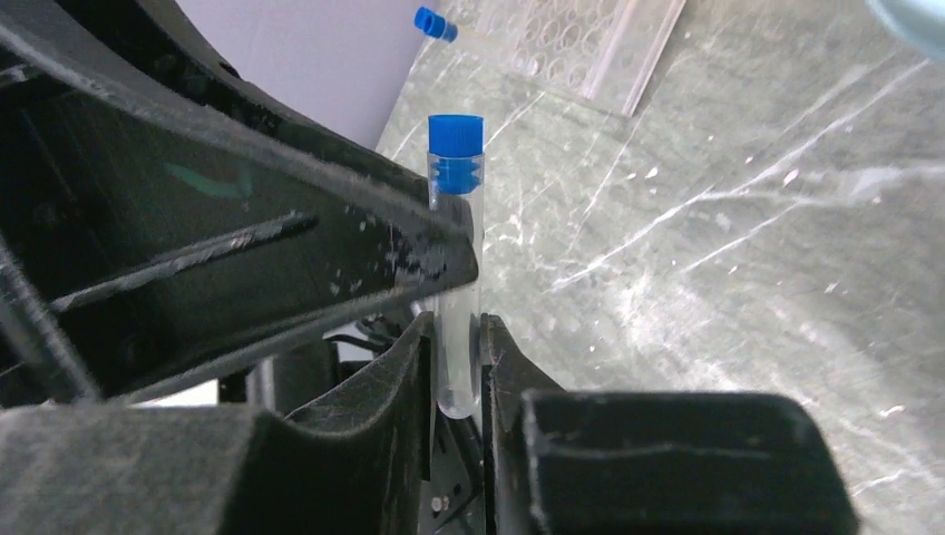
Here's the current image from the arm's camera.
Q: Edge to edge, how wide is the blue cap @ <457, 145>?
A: ~0.011 meters
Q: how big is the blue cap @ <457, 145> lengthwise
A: ~0.018 meters
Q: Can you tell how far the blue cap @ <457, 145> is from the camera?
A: ~0.107 meters
